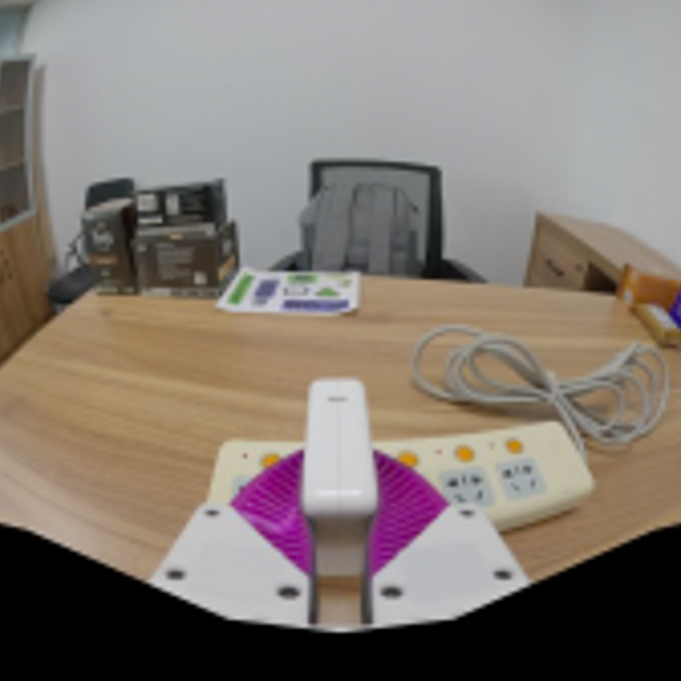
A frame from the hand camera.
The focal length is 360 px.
<question>If I'm looking through this camera, how far away is the surface at (593, 216)? A rough figure will do. Tell me briefly.</question>
<answer>About 1.32 m from the camera.</answer>
<question>Looking at this photo, what's the depth of the surface at (322, 277)? A rough figure will do. Tell me briefly.</question>
<answer>Roughly 0.56 m from the viewpoint.</answer>
<question>Find the depth of the surface at (306, 160). A rough figure will do. Tell me briefly.</question>
<answer>1.45 m.</answer>
<question>Of the surface at (537, 488) and the surface at (188, 589), which one is farther from the camera? Tell me briefly.</question>
<answer>The farther one is the surface at (537, 488).</answer>
